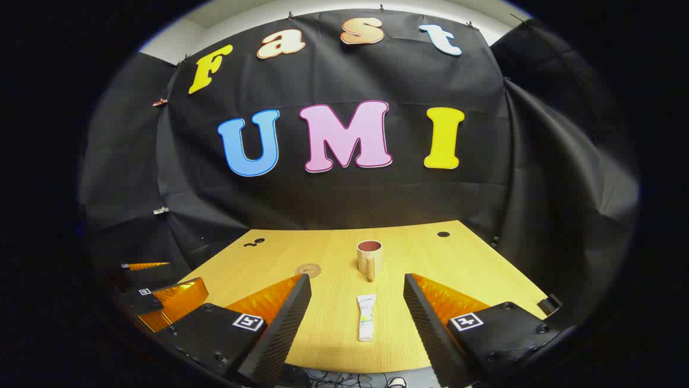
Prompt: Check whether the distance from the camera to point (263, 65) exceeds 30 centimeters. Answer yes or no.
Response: yes

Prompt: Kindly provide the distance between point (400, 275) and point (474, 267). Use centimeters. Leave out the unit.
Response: 23.6

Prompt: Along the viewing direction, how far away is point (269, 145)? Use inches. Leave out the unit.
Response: 28.8

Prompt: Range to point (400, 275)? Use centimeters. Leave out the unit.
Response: 49.2

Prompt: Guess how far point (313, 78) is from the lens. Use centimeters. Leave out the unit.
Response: 63.0

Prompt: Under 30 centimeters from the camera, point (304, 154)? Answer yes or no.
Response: no

